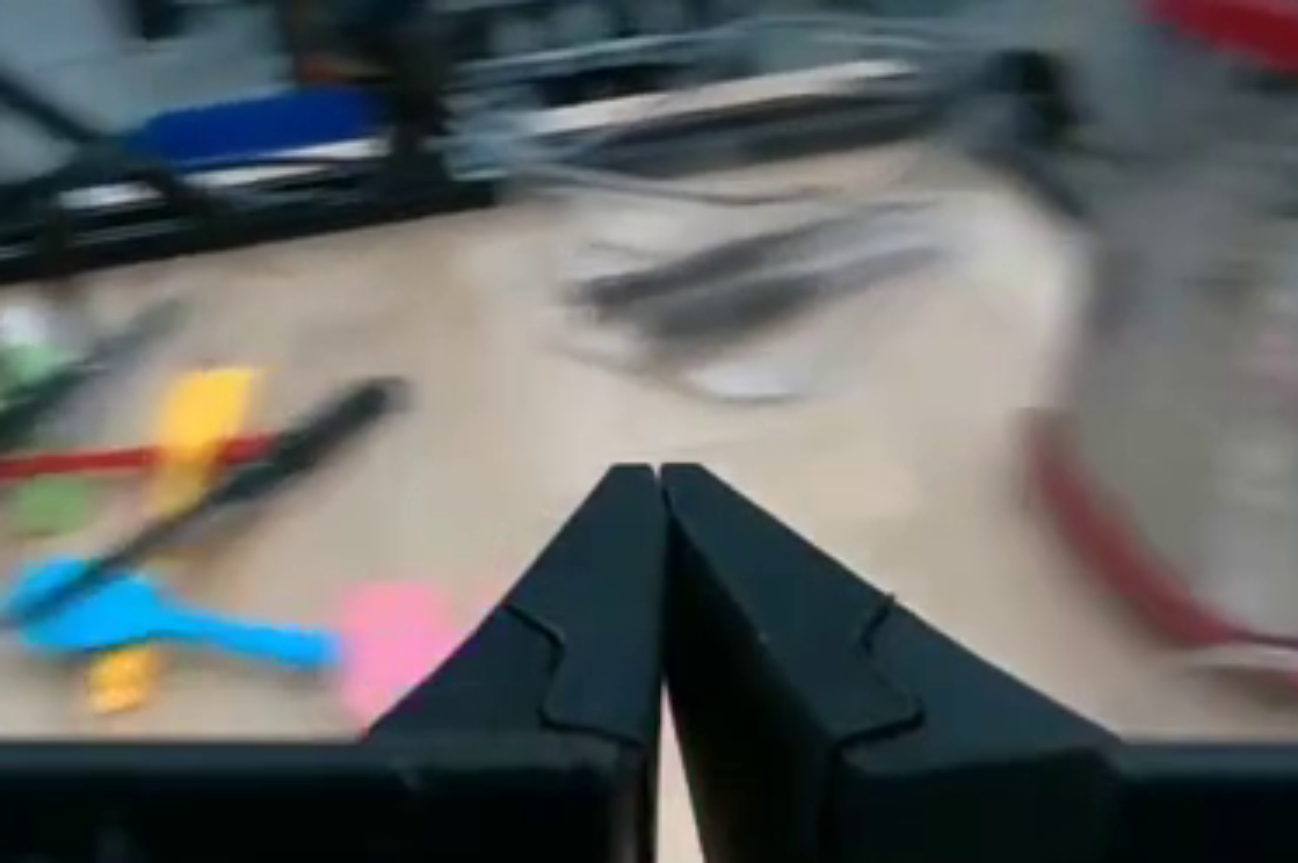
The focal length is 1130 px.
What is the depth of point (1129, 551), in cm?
36.5
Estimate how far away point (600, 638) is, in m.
0.069
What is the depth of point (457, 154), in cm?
76.6
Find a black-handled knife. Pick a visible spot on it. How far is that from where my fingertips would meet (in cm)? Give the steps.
Where the fingertips would meet: pixel (650, 505), depth ~ 10.9 cm
Black-handled knife: pixel (321, 433), depth ~ 51.5 cm
Ahead = object depth - fingertip depth = 51.5 - 10.9 = 40.6 cm
Right of the fingertips ~ -11.1 cm
Down from the fingertips ~ 3.6 cm
Distance = sqrt(ahead**2 + right**2 + down**2) = sqrt(40.6**2 + (-11.1)**2 + 3.6**2) = 42.2 cm
